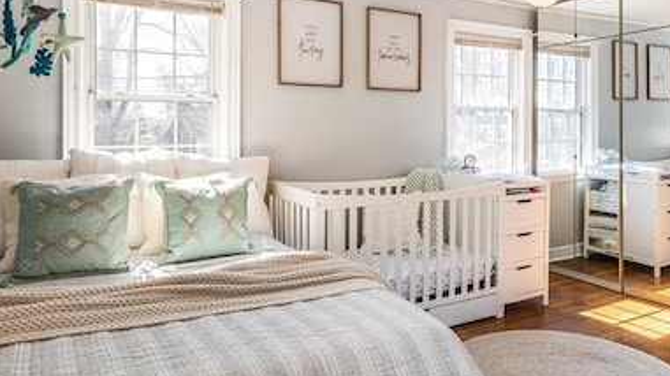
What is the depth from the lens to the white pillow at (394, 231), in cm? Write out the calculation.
Opposite edges: (363, 235), (420, 235)
Actual size across the line of sight ~ 32.5 cm
Size in pixels = 420 - 363 = 57 px
Focal length ~ 540 px
Depth = focal length * actual size / size in pixels = 540 * 32.5 / 57 = 307.9 cm
